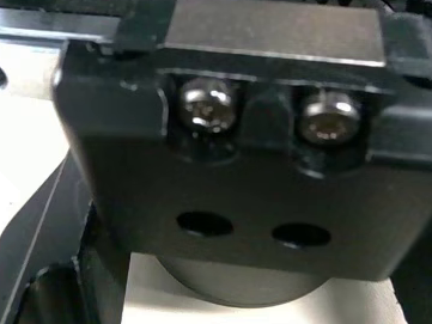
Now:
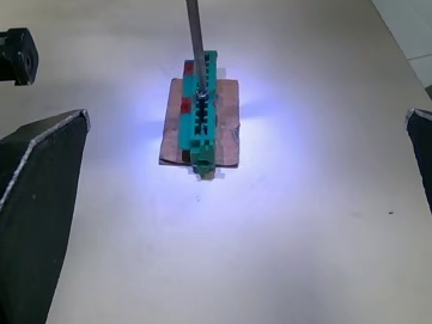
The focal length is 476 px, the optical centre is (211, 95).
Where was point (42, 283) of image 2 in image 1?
on the gripper
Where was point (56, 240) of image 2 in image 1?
on the gripper
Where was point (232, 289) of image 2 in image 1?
out of view
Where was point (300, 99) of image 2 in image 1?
out of view
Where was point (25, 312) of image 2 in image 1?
on the gripper
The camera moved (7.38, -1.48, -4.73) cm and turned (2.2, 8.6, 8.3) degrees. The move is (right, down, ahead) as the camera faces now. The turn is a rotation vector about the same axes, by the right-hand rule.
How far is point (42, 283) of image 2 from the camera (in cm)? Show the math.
Same point in image 1: it moves with the camera, so can't triangulate
Depth by eye ≈ 7.6 cm
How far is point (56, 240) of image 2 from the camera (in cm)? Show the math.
Same point in image 1: it moves with the camera, so can't triangulate
Depth by eye ≈ 8.4 cm
